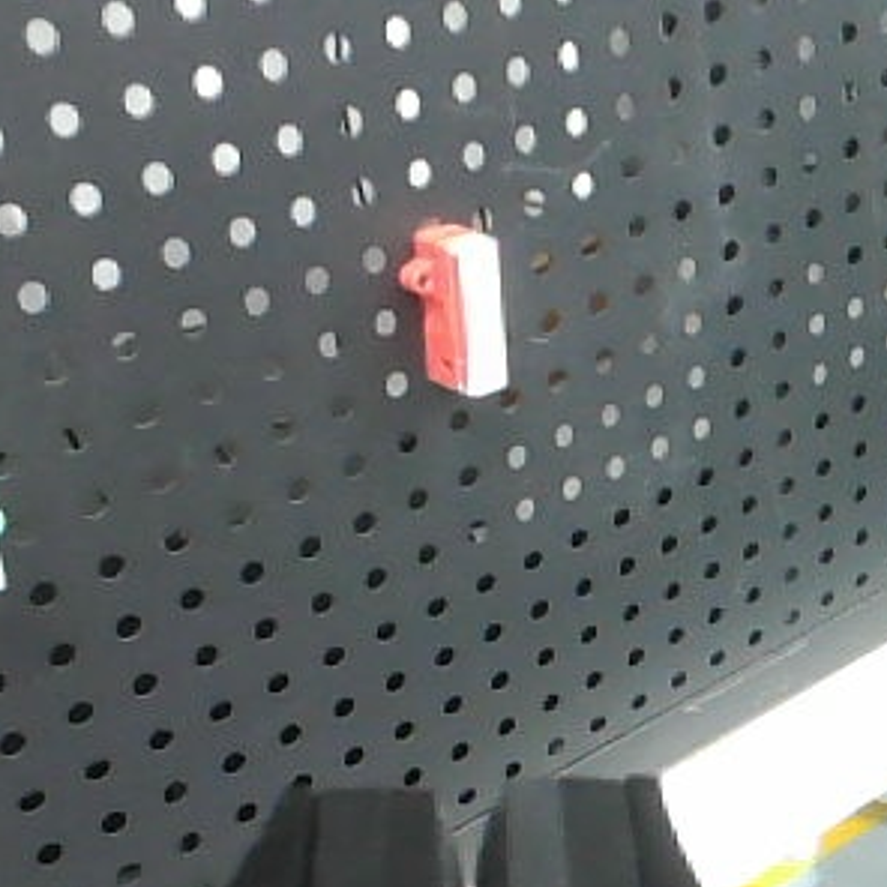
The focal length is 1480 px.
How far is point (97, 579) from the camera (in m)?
0.330
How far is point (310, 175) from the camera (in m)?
0.332
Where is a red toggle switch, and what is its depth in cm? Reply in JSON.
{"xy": [462, 304], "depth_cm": 33.9}
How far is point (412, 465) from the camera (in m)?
0.371
